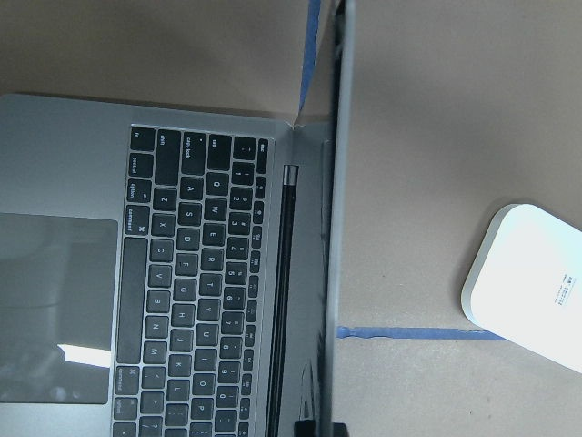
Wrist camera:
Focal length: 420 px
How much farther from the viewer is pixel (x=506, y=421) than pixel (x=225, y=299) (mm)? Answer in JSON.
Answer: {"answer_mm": 71}
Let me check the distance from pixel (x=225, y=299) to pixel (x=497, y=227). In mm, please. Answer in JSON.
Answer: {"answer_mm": 249}
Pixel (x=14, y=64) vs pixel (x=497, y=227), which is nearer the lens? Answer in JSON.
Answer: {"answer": "pixel (x=14, y=64)"}
